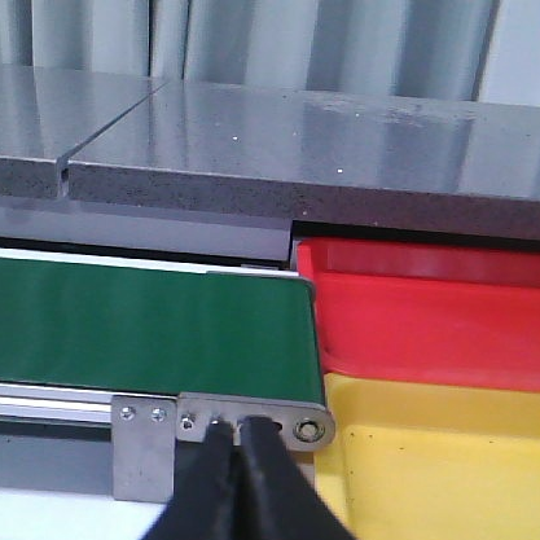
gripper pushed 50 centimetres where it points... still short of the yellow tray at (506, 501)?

no

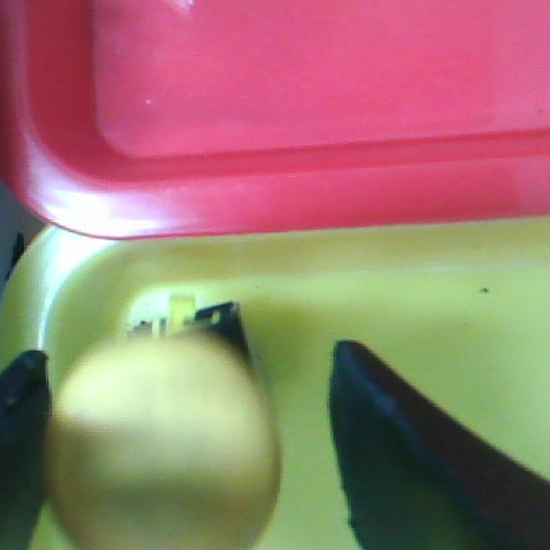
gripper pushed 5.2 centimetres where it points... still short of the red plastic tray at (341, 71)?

yes

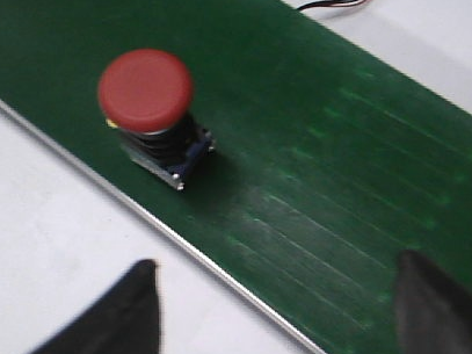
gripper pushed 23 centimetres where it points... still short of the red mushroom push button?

no

